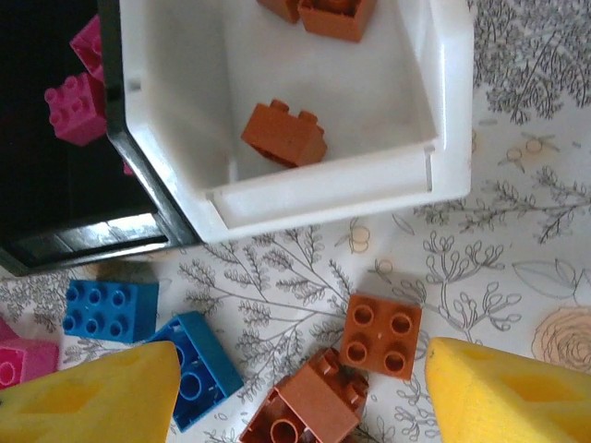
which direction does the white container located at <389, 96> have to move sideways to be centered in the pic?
Left

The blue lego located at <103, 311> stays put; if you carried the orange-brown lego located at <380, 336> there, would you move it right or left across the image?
Left

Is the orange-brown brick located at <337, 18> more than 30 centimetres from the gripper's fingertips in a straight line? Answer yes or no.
No

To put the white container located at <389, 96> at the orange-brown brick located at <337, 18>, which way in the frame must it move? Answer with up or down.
Up

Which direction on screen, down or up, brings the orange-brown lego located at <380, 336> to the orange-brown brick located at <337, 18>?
Up

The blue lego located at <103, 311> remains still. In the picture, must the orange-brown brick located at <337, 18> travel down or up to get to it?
Down

